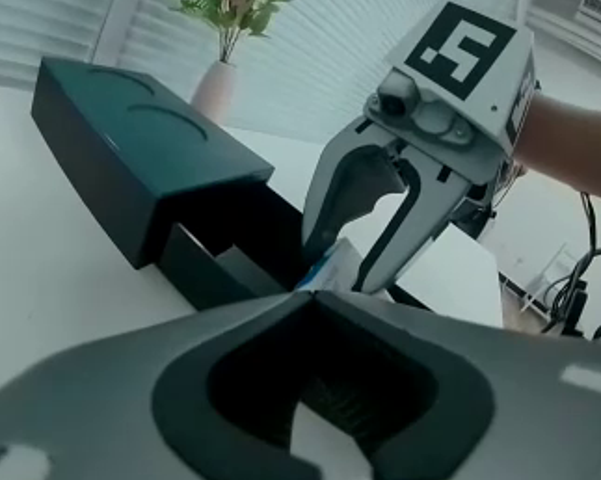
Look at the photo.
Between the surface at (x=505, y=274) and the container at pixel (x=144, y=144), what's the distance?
145.1 inches
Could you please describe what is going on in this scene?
A dark box with an open drawer sits on a white table, and a grey gripper with a black-and-white square marker is reaching down beside it, holding or touching a small whitish and blue item. Part of someone's arm is visible behind that gripper, and the jaws of the camera's own gripper fill the bottom of the view. Window blinds and a pink vase with green leaves are in the background.
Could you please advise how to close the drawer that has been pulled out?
Clear the opening, then push its front gently inward.
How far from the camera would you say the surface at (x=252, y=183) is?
10.2 inches
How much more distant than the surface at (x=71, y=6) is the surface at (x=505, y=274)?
105.1 inches
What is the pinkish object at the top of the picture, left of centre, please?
A vase holding a leafy plant
